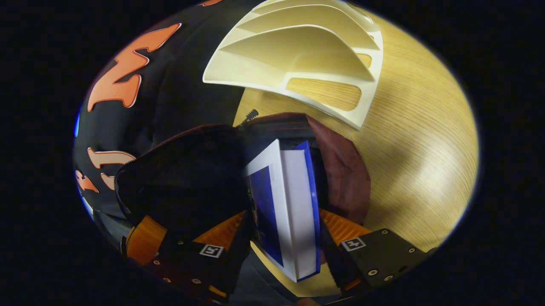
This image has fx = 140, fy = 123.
### Is the blue-and-white book at [293, 204] farther from the camera than the spot at [363, 104], or is it the other way around?
the spot at [363, 104]

### So how far away from us is the spot at [334, 107] in this picture? [mm]
185 millimetres

### which of the spot at [285, 163] and the spot at [383, 153] does the camera see from farther away
the spot at [383, 153]

